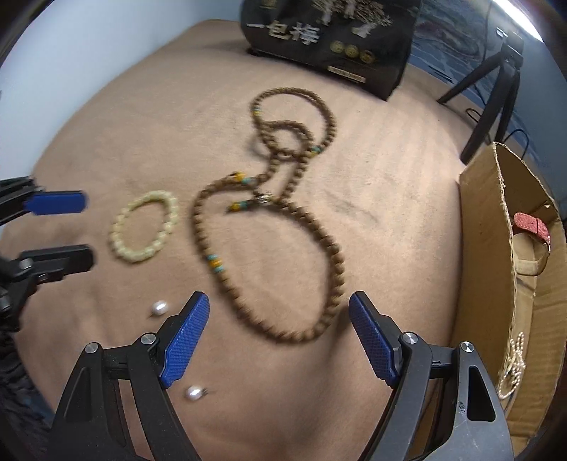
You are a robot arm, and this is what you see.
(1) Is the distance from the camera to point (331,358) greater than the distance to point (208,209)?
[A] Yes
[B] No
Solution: B
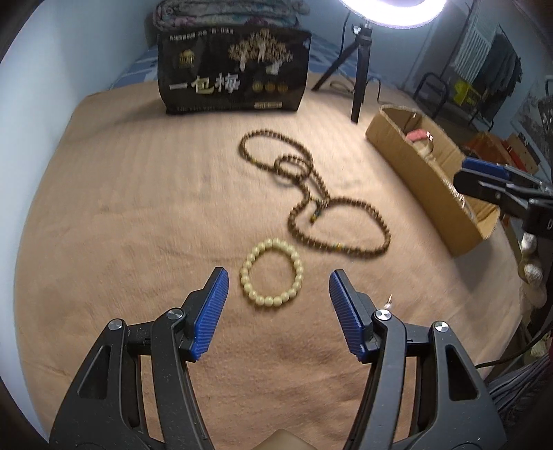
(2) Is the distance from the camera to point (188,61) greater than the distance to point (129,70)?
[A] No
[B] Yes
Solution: A
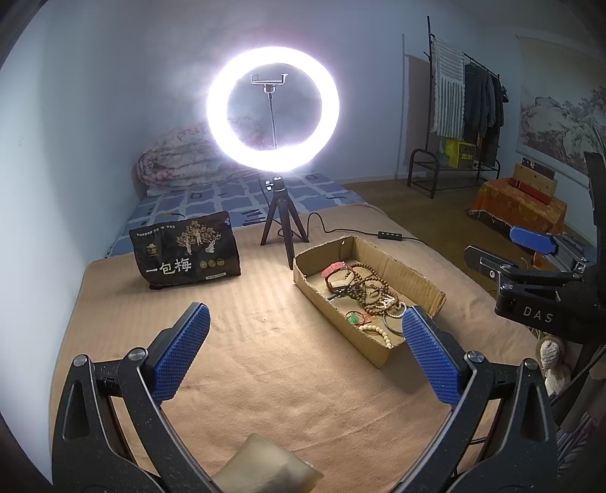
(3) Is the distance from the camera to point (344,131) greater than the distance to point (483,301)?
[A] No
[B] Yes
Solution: B
